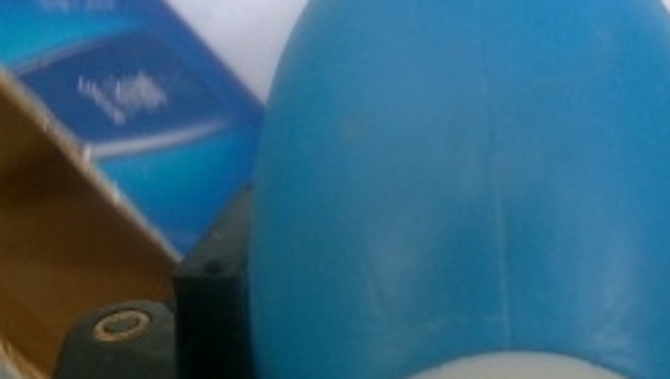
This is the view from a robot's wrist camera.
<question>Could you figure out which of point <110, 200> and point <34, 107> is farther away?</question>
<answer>Point <110, 200></answer>
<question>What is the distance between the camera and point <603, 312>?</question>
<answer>Around 2.3in</answer>
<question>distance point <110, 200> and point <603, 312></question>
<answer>Around 13.4in</answer>
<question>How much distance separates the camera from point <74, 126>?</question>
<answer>Around 8.7in</answer>
